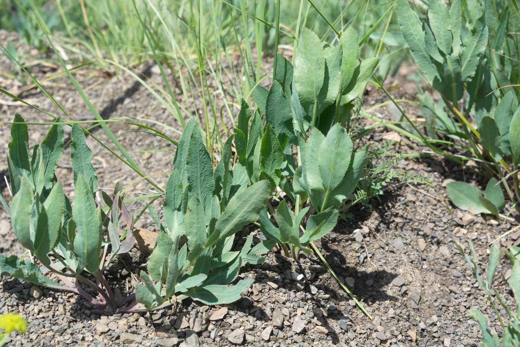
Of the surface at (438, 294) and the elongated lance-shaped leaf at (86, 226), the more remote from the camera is the surface at (438, 294).
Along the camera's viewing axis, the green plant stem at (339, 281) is 58.6 cm out.
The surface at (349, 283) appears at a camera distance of 61.6 cm.
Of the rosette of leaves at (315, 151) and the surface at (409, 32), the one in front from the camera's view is the rosette of leaves at (315, 151).
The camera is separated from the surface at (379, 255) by 65.0 cm.
